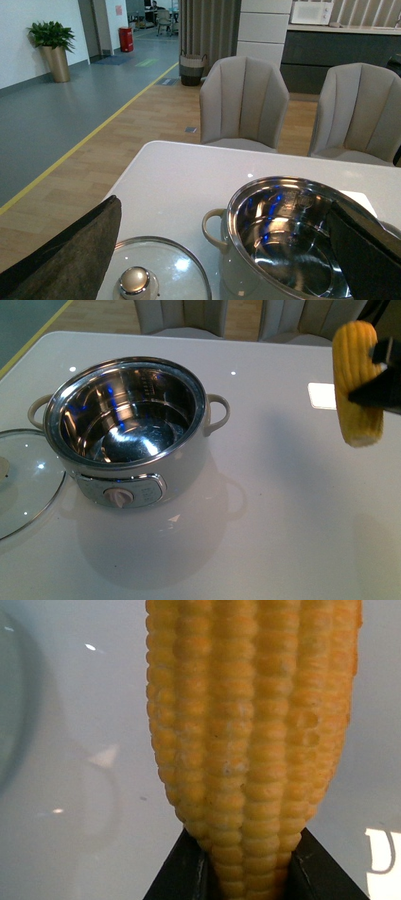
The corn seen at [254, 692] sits 6.6 cm from the camera.
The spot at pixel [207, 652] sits 6.6 cm from the camera.
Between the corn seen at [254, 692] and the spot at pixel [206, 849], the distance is 3.2 cm.
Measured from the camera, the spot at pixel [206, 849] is 7.5 cm away.
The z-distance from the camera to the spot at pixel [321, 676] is 6.6 cm.
